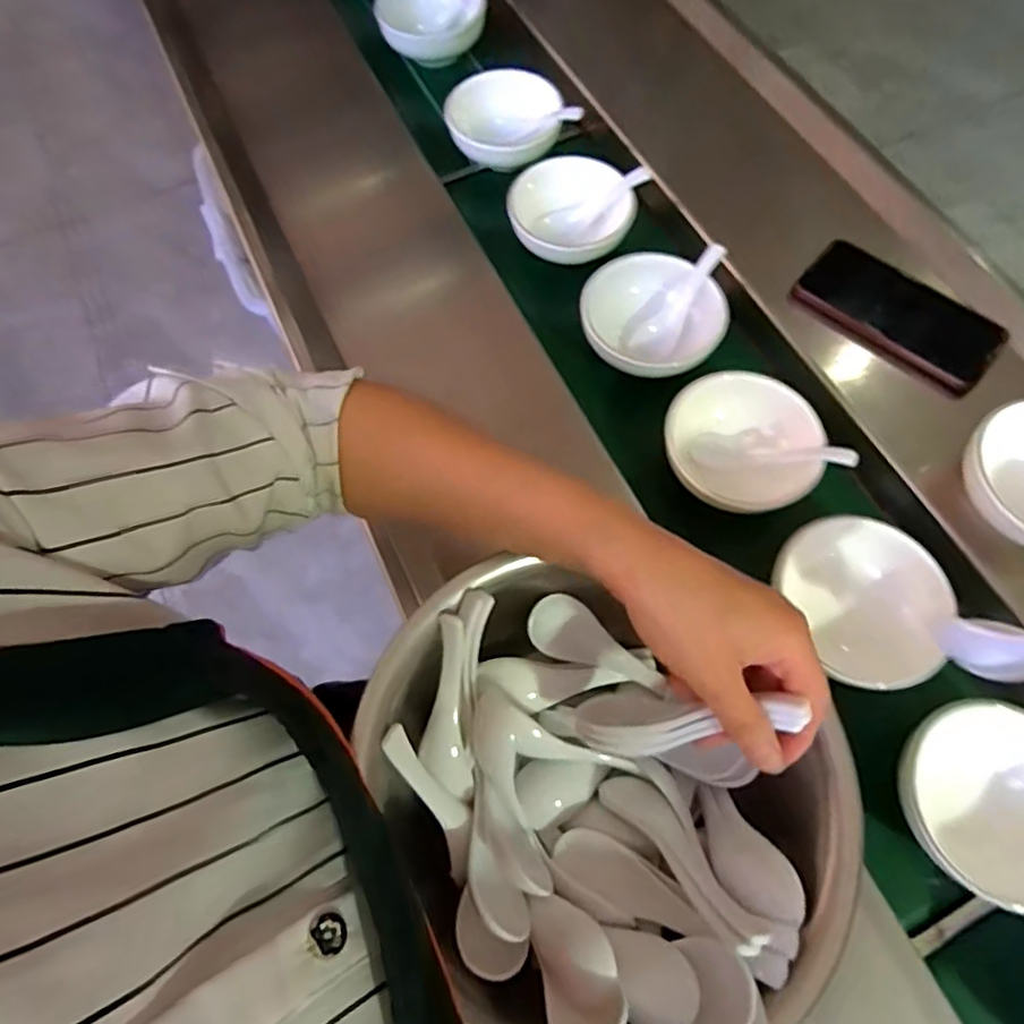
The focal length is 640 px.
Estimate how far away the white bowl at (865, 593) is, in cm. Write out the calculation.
Edge pixels: (772, 585), (951, 585)
Physical size ≈ 12.8 cm
Size in pixels = 951 − 772 = 179 px
Depth = focal length × physical size ÷ size in pixels = 640 × 12.8 ÷ 179 = 45.8 cm
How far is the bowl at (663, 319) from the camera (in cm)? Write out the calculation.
Edge pixels: (579, 312), (729, 312)
Physical size ≈ 13.1 cm
Size in pixels = 729 − 579 = 150 px
Depth = focal length × physical size ÷ size in pixels = 640 × 13.1 ÷ 150 = 55.9 cm
